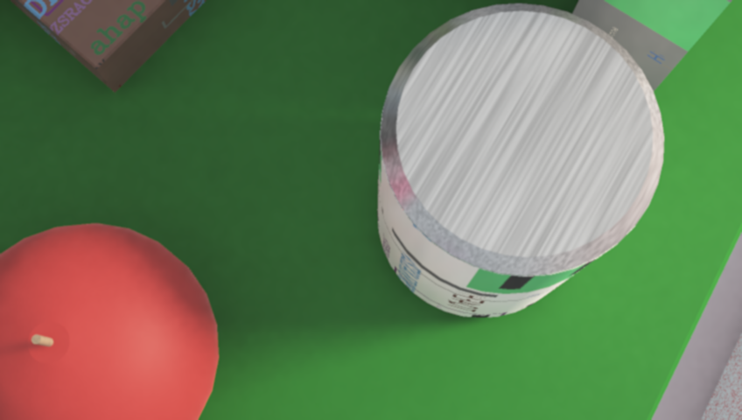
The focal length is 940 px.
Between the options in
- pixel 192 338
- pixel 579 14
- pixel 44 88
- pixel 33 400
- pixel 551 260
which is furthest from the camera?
pixel 44 88

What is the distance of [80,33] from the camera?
0.34 metres

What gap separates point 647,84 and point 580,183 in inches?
1.33

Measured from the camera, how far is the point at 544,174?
0.783 ft

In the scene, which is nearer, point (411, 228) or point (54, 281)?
point (411, 228)

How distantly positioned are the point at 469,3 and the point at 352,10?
46 millimetres

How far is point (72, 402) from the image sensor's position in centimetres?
26.3

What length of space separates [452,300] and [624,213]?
8.3cm

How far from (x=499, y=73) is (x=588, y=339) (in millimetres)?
133

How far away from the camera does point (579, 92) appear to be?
243 mm

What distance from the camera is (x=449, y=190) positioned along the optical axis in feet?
0.78

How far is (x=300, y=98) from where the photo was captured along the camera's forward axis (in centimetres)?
35.9

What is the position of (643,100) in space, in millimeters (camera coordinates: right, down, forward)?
(71, -28, 243)

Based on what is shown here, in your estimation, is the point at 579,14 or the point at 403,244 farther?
the point at 579,14

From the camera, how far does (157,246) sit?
11.73 inches

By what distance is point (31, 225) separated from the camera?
13.70 inches

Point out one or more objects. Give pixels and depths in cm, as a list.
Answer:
- can (512, 157): 24.0 cm

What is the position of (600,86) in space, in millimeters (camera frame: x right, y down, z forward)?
(60, -32, 244)
